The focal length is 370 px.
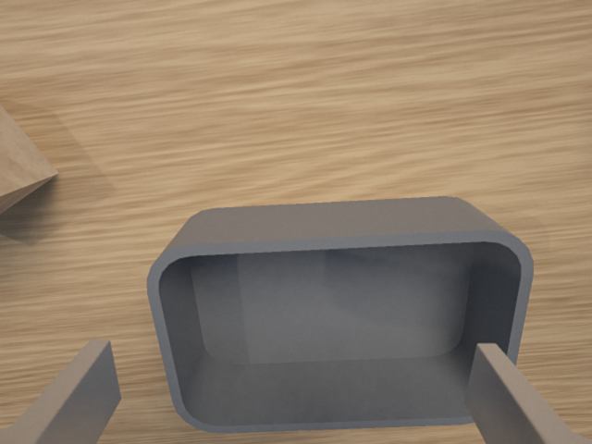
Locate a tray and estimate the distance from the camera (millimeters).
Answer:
(335, 313), 211 millimeters

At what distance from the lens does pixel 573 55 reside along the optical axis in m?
0.166

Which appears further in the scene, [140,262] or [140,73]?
[140,262]

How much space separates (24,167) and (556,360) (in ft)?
1.010

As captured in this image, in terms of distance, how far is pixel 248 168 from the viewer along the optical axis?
0.607 ft

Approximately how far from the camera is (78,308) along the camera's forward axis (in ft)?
0.705

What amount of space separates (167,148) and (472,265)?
0.169 meters

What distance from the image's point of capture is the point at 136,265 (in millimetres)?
205

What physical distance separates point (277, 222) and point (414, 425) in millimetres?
122

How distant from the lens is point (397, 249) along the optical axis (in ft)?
0.646

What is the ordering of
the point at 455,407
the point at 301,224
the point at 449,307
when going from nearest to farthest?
the point at 301,224 → the point at 455,407 → the point at 449,307

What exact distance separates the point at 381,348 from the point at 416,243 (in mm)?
97

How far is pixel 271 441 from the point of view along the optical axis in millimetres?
252

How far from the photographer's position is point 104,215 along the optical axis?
0.194 m

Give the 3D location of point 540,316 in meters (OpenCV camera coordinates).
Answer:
(0.142, 0.055, 0.215)

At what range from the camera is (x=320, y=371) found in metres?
0.216

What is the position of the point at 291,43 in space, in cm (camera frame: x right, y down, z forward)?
(-0.2, -7.9, 16.5)

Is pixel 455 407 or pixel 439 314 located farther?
pixel 439 314
